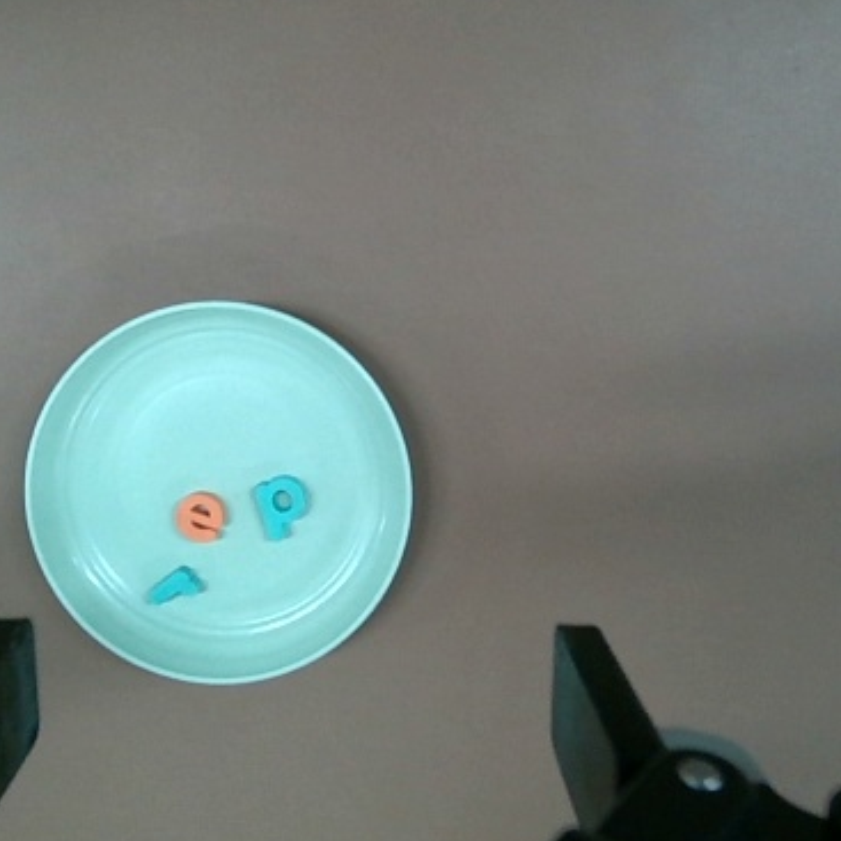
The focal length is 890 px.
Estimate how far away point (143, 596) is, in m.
0.477
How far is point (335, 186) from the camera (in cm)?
46.8
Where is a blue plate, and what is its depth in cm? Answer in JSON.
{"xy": [225, 399], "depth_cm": 47.0}
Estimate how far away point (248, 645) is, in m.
0.473
